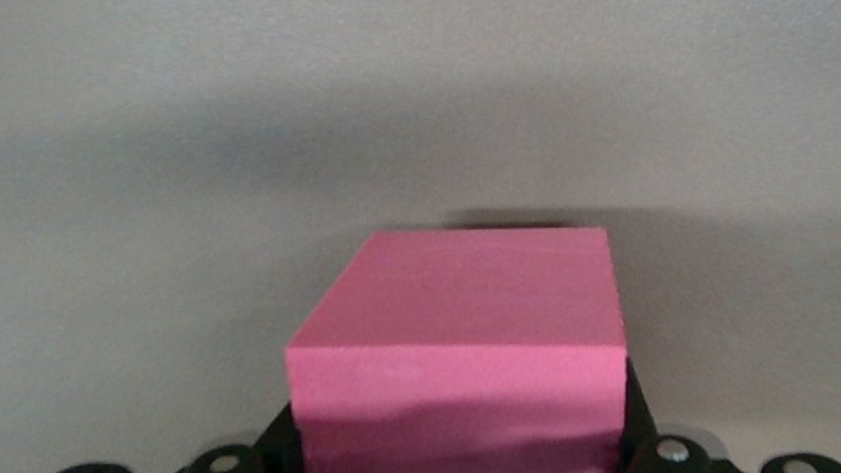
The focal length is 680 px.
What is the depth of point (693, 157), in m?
0.188
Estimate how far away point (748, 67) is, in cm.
18.2
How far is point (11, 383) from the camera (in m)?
0.230
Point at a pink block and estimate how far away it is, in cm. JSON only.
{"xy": [457, 362], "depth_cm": 11.4}
